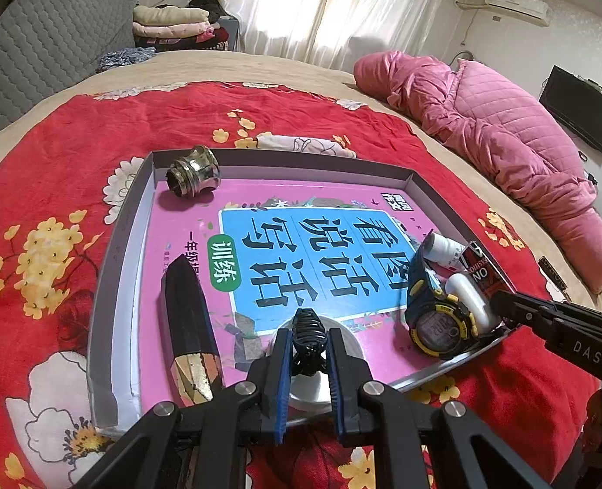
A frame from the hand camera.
Q: Give me the range from the camera to the metal fitting at 194,175. Use inches. Answer in a sentence.
A: In camera coordinates, the metal fitting at 194,175 has a depth of 7.5 in.
Q: Can you tell how far the grey tray at 115,259 is from the camera in inches? Answer in a sentence.
A: From the lens, the grey tray at 115,259 is about 5.0 in away.
Q: Distance from the spot at pixel 284,332 to the pink book at 296,242 in inches? Answer in a sentence.
A: The distance separating the pink book at 296,242 and the spot at pixel 284,332 is roughly 3.8 in.
Q: Which is nearer in depth, the pink book at 296,242 or the white lid at 313,392? Answer in a sentence.
A: Out of the pink book at 296,242 and the white lid at 313,392, closest to the camera is the white lid.
